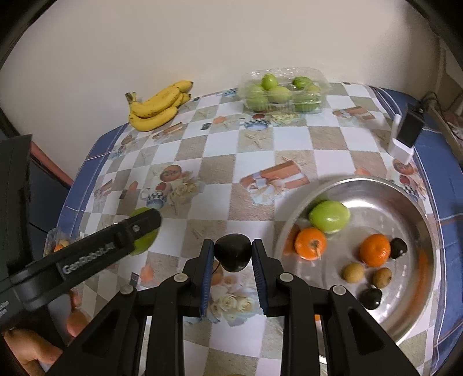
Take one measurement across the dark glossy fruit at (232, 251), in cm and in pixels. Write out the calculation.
Actual size ≈ 2.7 cm
Edge pixels: (232, 233), (232, 272)
Apparent size = 272 − 233 = 39 px
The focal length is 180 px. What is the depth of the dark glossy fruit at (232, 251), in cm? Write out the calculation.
Distance from the camera = focal length × actual size / apparent size = 180 × 2.7 / 39 = 12.5 cm
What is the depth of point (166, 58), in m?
0.353
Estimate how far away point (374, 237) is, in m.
0.149
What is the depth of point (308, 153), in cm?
26.0
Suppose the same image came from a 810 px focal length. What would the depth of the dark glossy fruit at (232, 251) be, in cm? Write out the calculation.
Distance from the camera = focal length × actual size / apparent size = 810 × 2.7 / 39 = 56.1 cm
